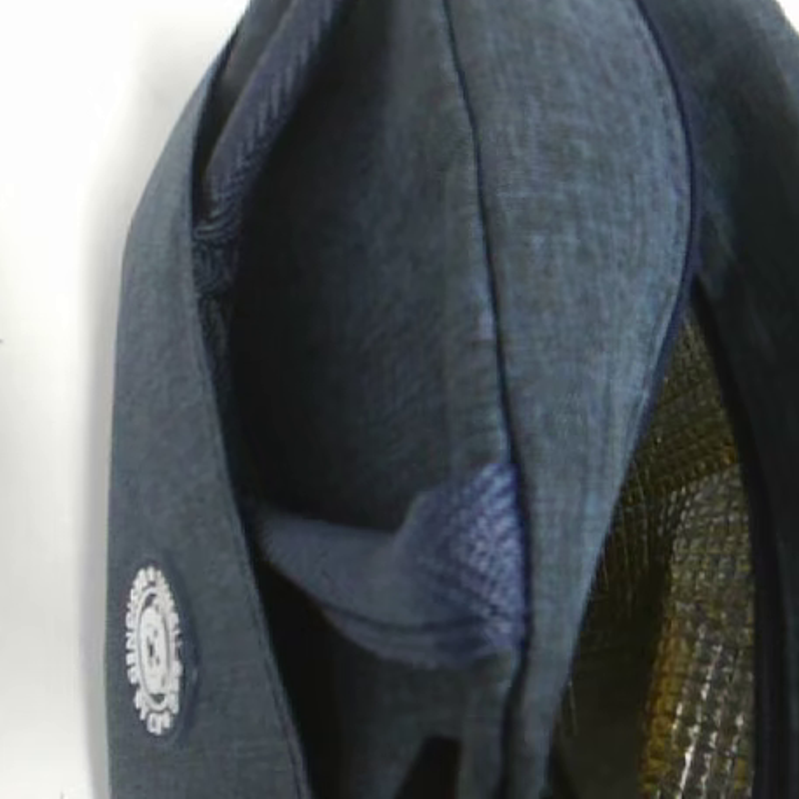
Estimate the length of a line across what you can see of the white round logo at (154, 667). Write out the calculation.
Physical size ≈ 3.5 cm
Opposite edges: (147, 565), (160, 736)
Apparent size = √((160 − 147)² + (736 − 565)²) = 171 px
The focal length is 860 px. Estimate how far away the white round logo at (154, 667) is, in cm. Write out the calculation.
Depth = focal length × physical size / apparent size = 860 × 3.5 / 171 = 17.6 cm
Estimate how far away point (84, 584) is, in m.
0.245
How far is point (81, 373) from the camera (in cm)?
26.8
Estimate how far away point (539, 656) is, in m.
0.095
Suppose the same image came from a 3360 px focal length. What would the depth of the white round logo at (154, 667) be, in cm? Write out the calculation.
Depth = focal length × physical size / apparent size = 3360 × 3.5 / 171 = 68.8 cm
